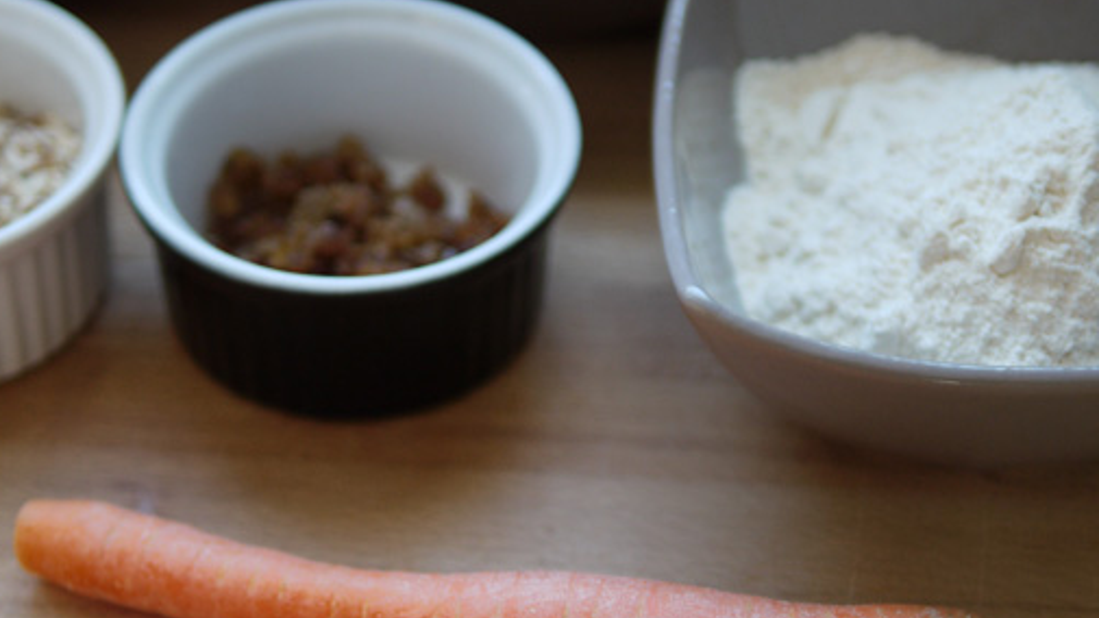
what depth is the brown sugar bowl seen at (403, 127) at
1) 1075 mm
2) 495 mm
2)
is the white bowl rim seen at (325, 16) further away than 400 mm from cam
1) No
2) Yes
2)
What's the camera's distance to the spot at pixel (440, 606)?
1) 193 mm
2) 421 mm
3) 918 mm
4) 89 mm
2)
